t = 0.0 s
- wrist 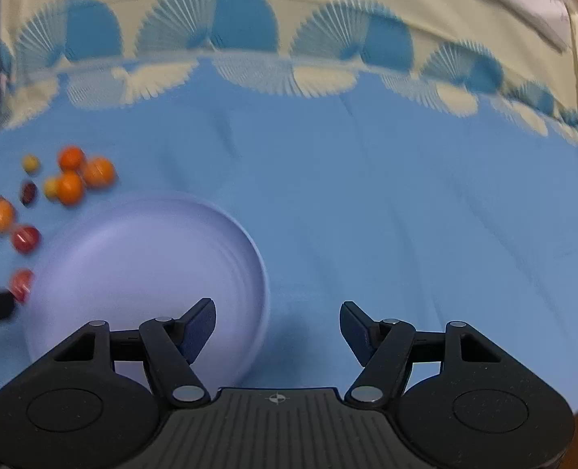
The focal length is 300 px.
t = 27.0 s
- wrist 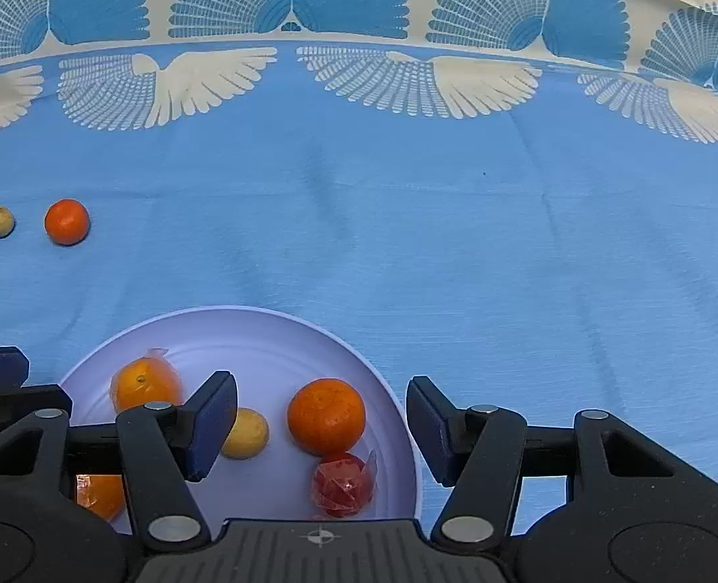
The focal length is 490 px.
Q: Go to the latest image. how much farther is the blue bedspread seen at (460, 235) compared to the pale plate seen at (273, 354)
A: That's about 7.5 centimeters.
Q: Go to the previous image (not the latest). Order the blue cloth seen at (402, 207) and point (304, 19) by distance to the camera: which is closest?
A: Going with the blue cloth seen at (402, 207).
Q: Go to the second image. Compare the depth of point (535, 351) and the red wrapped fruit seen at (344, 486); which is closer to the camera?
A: That's the red wrapped fruit seen at (344, 486).
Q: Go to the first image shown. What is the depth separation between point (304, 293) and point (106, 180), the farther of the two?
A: Close to 5.0 centimeters.
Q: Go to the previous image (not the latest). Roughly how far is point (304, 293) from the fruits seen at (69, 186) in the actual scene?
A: Straight line: 26.7 centimeters.
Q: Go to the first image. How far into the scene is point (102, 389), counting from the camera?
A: It's about 5.0 centimeters away.
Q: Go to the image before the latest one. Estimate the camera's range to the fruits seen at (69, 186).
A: Maybe 25.9 centimeters.
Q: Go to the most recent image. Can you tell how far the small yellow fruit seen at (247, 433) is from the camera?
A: Maybe 23.0 centimeters.
